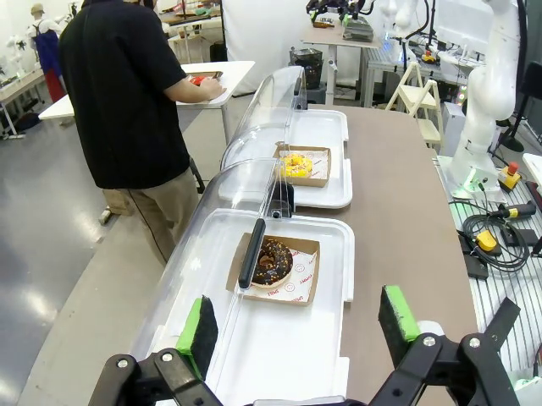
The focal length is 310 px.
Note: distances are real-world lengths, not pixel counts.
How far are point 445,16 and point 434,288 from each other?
218.3 cm

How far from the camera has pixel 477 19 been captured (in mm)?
1521

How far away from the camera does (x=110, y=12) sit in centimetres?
59.1

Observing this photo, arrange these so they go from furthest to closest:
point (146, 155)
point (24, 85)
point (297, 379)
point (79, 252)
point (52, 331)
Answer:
point (24, 85)
point (79, 252)
point (52, 331)
point (146, 155)
point (297, 379)

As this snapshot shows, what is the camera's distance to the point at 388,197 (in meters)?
0.682

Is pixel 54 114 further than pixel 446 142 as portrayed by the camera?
No

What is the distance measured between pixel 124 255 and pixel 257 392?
5.099ft

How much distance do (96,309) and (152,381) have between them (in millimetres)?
1691

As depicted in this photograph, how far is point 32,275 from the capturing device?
61.81 inches

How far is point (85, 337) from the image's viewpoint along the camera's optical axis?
4.248 ft

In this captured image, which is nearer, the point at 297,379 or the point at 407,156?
the point at 297,379

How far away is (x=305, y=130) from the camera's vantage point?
897 mm

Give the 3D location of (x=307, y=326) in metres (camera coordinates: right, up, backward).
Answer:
(0.060, -0.191, -0.463)

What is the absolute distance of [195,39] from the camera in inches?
133.18

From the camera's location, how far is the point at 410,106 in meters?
1.593

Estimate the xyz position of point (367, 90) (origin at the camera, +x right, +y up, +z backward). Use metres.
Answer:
(0.736, 0.887, -2.142)

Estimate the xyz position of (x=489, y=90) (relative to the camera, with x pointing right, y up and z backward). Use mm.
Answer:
(609, 321, -653)

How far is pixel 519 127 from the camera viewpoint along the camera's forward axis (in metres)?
2.783

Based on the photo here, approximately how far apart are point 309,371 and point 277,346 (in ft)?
0.213

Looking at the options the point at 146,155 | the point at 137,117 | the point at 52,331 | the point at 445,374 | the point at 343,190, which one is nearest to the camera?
the point at 445,374

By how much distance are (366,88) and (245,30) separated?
51.97 inches

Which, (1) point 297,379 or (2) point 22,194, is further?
(2) point 22,194

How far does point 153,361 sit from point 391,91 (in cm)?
287.3
